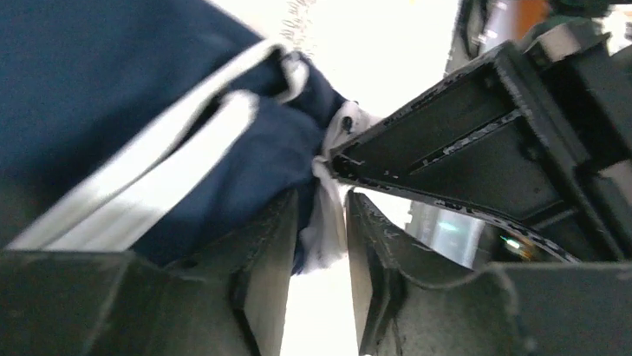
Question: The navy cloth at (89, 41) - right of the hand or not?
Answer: no

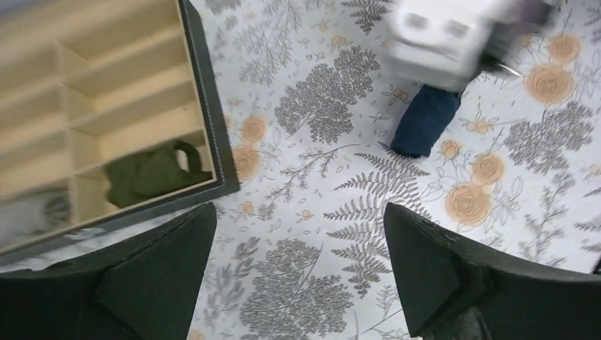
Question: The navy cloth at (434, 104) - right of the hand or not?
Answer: yes

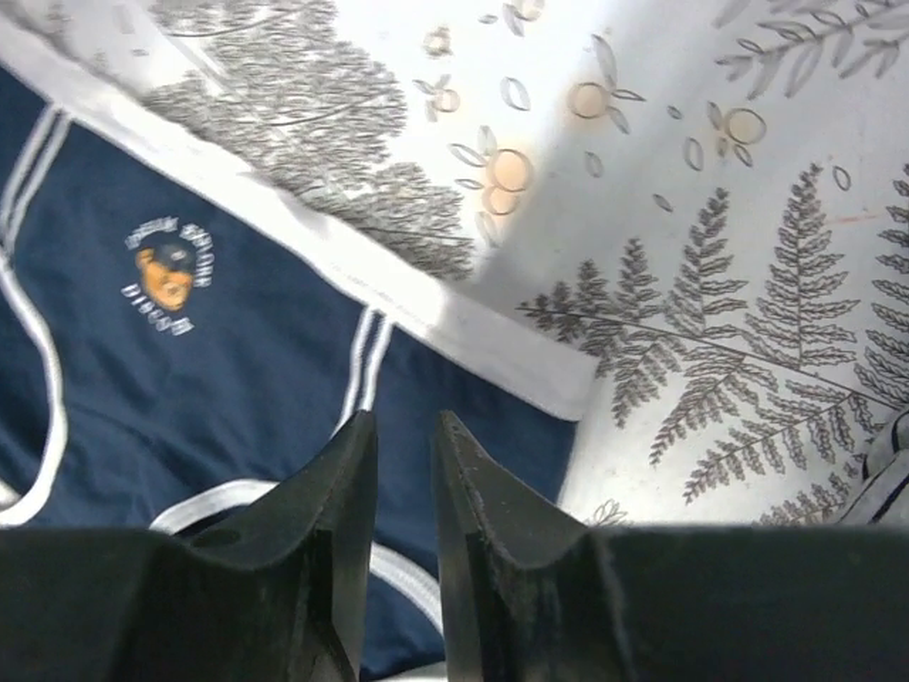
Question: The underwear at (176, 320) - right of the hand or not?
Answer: no

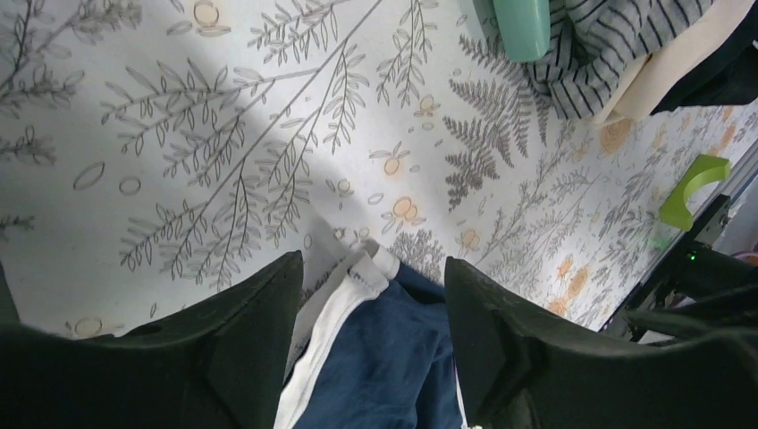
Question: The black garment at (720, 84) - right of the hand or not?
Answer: yes

